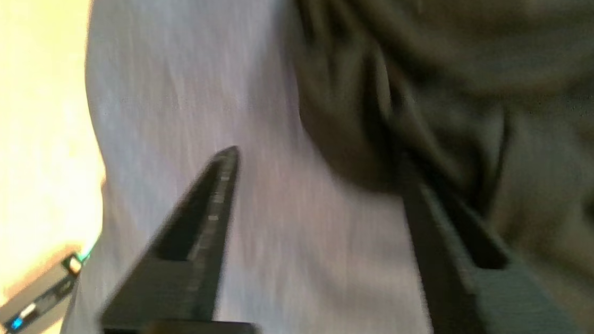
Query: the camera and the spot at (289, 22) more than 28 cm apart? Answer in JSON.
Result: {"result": false}
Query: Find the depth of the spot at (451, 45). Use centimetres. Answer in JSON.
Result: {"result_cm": 10.9}
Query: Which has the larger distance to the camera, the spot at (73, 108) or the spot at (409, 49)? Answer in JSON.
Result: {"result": "spot at (73, 108)"}
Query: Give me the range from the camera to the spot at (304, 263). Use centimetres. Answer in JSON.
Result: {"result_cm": 14.3}
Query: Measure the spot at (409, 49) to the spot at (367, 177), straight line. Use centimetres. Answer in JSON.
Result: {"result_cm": 4.8}
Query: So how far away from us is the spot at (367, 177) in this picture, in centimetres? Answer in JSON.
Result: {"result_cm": 13.2}
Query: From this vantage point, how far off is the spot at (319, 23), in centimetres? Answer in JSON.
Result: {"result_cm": 11.8}
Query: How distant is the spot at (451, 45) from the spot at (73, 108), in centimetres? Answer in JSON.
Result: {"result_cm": 87.6}
